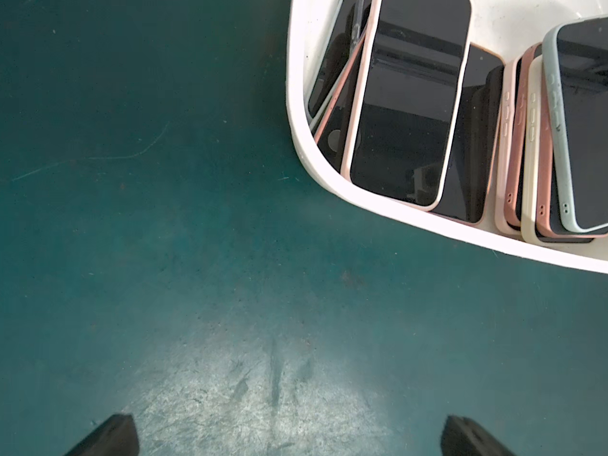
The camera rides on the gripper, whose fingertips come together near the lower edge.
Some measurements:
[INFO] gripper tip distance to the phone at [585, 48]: 34.4 cm
